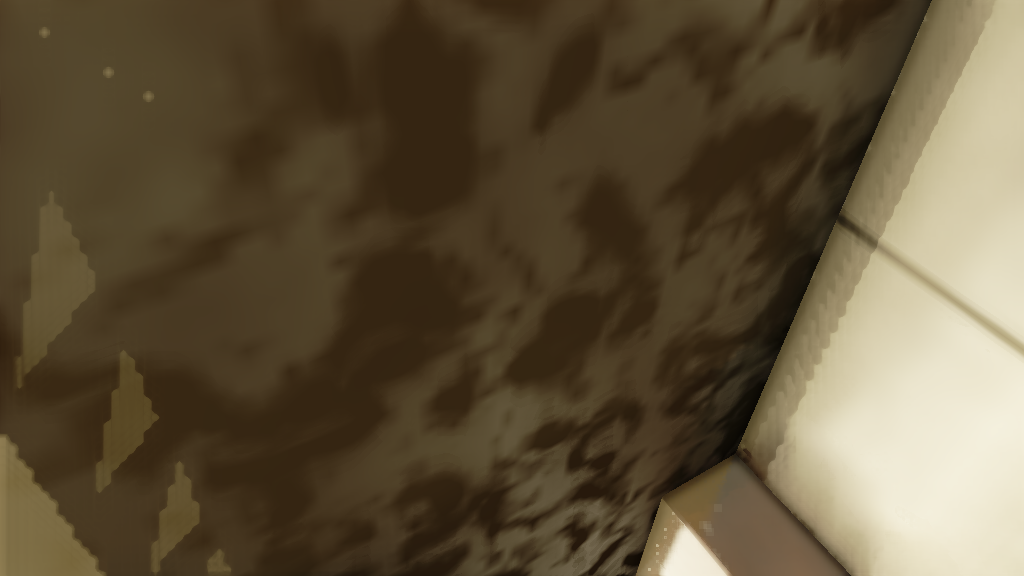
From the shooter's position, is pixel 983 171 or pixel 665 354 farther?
pixel 665 354

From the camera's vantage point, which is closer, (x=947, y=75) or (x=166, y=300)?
(x=166, y=300)

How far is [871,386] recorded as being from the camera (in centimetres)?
31.1

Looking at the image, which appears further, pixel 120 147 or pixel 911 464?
pixel 911 464

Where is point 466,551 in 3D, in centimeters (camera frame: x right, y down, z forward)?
(-1.8, 10.4, 30.4)

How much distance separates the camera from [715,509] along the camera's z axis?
0.384 meters

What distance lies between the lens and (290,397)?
0.630 ft

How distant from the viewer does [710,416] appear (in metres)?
0.355

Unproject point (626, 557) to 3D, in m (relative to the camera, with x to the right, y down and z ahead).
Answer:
(0.062, 0.146, 0.419)

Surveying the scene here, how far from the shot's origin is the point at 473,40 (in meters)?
0.155

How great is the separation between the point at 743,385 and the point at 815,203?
105mm

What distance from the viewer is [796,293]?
32.1cm

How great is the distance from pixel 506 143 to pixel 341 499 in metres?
0.122

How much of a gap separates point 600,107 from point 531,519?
0.629 ft

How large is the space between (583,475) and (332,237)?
18.8 centimetres

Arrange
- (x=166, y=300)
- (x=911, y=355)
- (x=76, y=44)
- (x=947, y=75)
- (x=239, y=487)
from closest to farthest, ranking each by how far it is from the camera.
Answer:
(x=76, y=44)
(x=166, y=300)
(x=239, y=487)
(x=947, y=75)
(x=911, y=355)

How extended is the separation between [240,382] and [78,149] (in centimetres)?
7.0

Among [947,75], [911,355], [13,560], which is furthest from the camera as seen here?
[911,355]

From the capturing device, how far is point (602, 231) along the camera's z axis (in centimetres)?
22.0

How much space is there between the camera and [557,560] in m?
0.364

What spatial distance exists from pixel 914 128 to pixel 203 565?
0.849 ft

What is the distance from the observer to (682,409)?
0.332 m

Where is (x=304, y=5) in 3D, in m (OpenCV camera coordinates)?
(-0.035, -0.048, 0.132)
